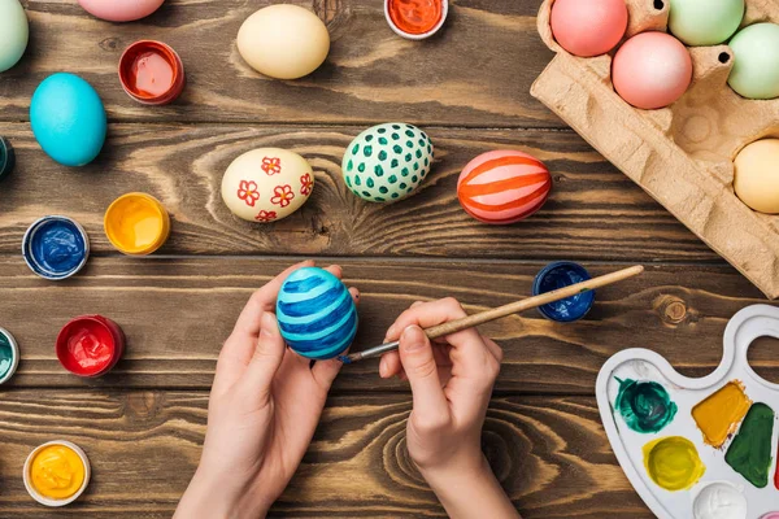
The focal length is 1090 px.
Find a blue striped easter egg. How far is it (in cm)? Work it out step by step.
Location: (316, 314)
Endpoints: (299, 269), (333, 357)
Apparent size = √((333 - 299)² + (357 - 269)²) = 94 px
Real size ≈ 5.3 cm
Depth = focal length × real size / apparent size = 1090 × 5.3 / 94 = 61.5 cm
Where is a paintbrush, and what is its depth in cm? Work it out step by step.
Location: (501, 312)
Endpoints: (338, 358), (642, 267)
Apparent size = √((642 - 338)² + (358 - 267)²) = 317 px
Real size ≈ 17.8 cm
Depth = focal length × real size / apparent size = 1090 × 17.8 / 317 = 61.2 cm
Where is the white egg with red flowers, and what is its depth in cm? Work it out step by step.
Location: (266, 184)
Endpoints: (222, 195), (313, 174)
Apparent size = √((313 - 222)² + (195 - 174)²) = 93 px
Real size ≈ 5.6 cm
Depth = focal length × real size / apparent size = 1090 × 5.6 / 93 = 65.6 cm
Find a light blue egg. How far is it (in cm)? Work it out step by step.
Location: (68, 120)
Endpoints: (53, 74), (83, 165)
Apparent size = √((83 - 53)² + (165 - 74)²) = 96 px
Real size ≈ 5.8 cm
Depth = focal length × real size / apparent size = 1090 × 5.8 / 96 = 65.9 cm
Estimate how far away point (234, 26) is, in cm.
70.0
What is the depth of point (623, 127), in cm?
66.6
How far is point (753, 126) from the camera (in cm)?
67.5
